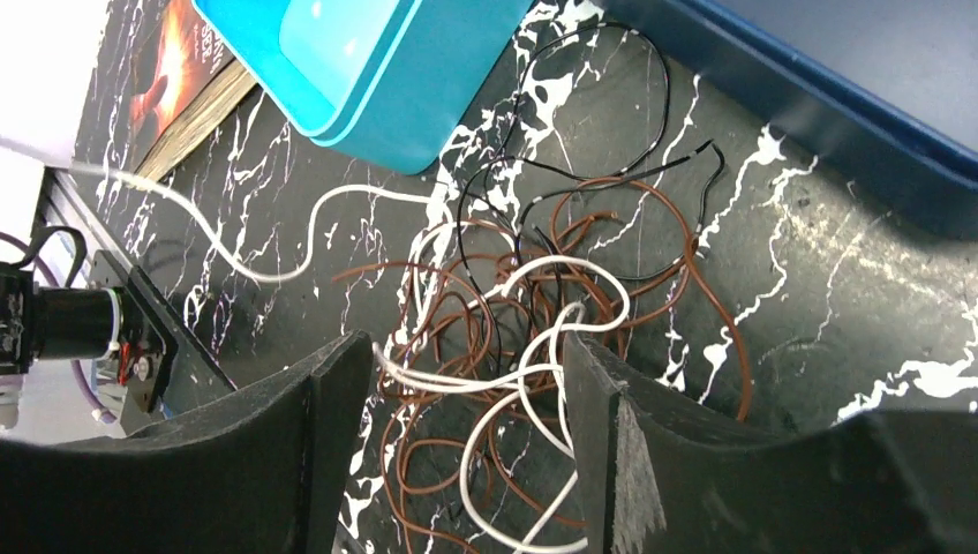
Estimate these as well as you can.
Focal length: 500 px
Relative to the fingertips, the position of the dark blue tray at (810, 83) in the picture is higher.
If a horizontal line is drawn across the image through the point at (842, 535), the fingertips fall above it.
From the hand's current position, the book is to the left.
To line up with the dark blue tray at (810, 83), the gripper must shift right.
